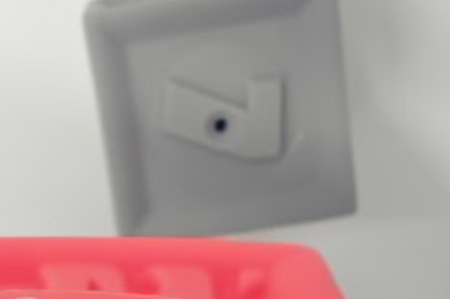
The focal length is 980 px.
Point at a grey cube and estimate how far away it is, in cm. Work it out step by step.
Pixel: (220, 76)
Edge pixels: (103, 124), (344, 85)
Size in pixels = √((344 − 103)² + (124 − 85)²) = 244 px
Real size ≈ 5.4 cm
Depth = focal length × real size / size in pixels = 980 × 5.4 / 244 = 21.7 cm
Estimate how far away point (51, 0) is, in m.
0.26
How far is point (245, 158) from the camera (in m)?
0.22
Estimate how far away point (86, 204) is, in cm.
27.3
